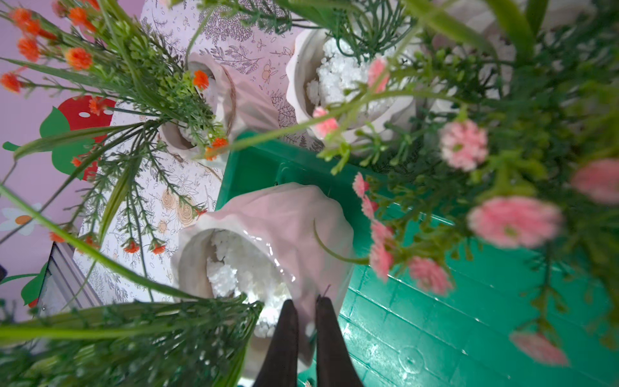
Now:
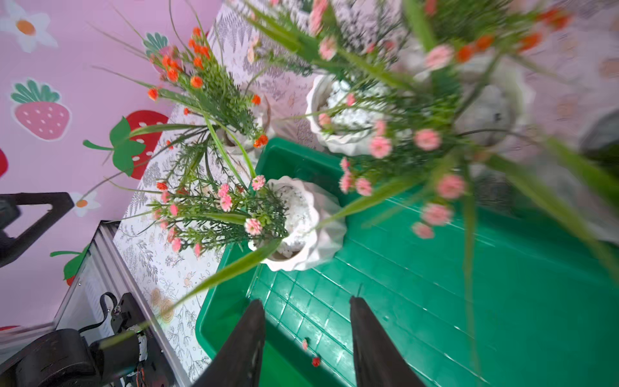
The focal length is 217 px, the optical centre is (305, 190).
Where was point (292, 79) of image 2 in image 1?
[265, 41]
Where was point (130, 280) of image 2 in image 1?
[98, 303]
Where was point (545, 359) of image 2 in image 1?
out of view
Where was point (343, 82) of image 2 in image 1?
[343, 41]
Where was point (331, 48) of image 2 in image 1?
out of view
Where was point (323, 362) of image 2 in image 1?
out of view
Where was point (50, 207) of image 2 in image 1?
out of view
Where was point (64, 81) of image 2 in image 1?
out of view
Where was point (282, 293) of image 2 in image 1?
hidden
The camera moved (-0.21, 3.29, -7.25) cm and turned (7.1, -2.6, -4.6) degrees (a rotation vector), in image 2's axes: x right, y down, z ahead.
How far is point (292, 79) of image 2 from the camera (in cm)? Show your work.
Match in image 1: (265, 41)
Lens distortion: small, but non-square pixels can throw off triangulation
Depth by eye ≈ 34.7 cm
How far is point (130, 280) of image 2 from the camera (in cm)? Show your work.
Match in image 1: (98, 303)
Lens distortion: small, but non-square pixels can throw off triangulation
Depth by eye ≈ 44.7 cm
